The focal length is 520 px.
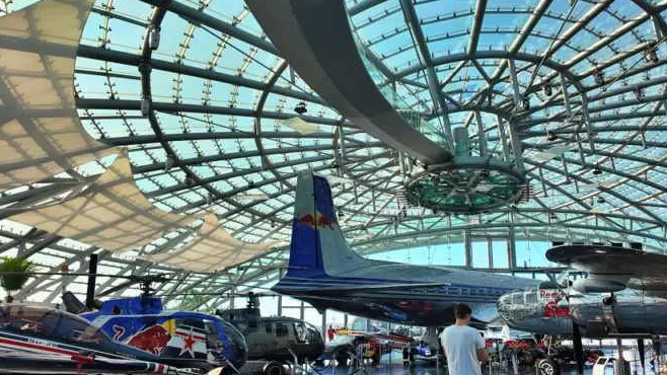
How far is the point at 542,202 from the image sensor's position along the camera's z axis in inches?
2033

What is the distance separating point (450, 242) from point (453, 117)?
34802mm

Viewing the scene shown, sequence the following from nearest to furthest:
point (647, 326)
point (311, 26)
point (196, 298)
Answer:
point (311, 26), point (647, 326), point (196, 298)

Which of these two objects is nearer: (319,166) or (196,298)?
(319,166)

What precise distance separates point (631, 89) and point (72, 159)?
25.3m

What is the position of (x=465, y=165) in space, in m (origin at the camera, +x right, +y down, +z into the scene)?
(6.36, -1.04, 24.67)

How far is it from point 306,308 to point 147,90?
47.0 meters

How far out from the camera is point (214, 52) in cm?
2241

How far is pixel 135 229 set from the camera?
2671 cm

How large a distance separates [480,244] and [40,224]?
49618 mm

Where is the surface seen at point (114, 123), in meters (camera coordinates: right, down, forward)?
(-10.89, -3.21, 27.07)

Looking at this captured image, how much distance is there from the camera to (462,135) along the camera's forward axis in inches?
1041

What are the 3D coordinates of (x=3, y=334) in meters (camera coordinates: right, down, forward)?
(-6.45, 2.90, 10.80)

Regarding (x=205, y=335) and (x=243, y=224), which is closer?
(x=205, y=335)

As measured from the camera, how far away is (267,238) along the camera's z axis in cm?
5282

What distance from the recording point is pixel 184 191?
38854mm

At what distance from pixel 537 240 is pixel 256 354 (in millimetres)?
46374

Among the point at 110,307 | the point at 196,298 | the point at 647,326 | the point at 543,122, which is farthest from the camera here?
the point at 196,298

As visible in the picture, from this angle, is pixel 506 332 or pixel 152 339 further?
pixel 506 332

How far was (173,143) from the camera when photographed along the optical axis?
30.7m

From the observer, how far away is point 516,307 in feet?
65.3

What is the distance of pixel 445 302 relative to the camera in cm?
2533

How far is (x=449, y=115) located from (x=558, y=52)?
6.66 meters
